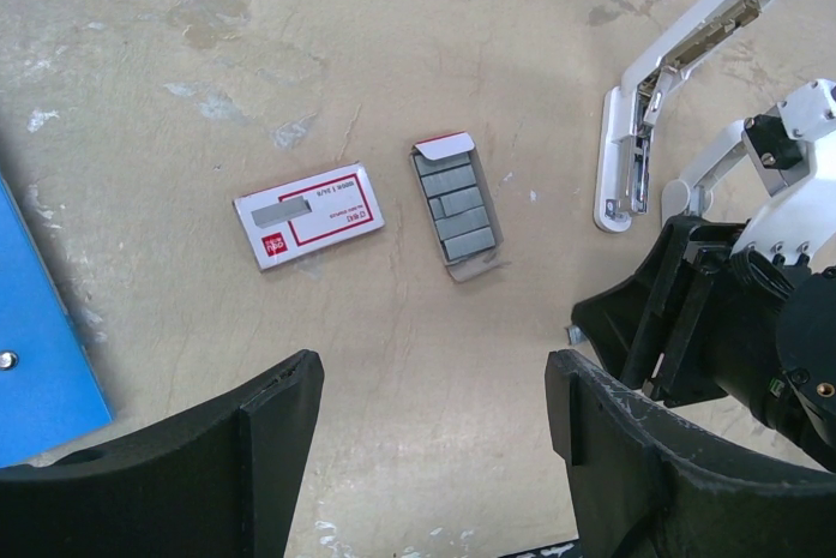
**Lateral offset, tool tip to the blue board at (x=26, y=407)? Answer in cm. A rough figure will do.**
17 centimeters to the left

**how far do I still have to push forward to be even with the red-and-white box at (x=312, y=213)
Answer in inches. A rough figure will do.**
5 inches

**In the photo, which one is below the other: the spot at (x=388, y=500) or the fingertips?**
the spot at (x=388, y=500)

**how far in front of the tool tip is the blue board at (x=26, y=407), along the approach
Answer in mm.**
19 millimeters

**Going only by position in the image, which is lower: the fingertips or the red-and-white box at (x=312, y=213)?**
the fingertips

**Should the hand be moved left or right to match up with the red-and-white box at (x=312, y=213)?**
left

